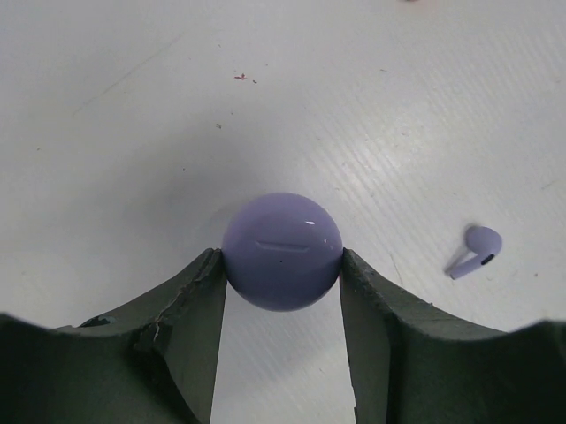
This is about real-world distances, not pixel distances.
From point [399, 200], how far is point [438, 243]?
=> approximately 32mm
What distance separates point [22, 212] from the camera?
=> approximately 185mm
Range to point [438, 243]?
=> approximately 189mm
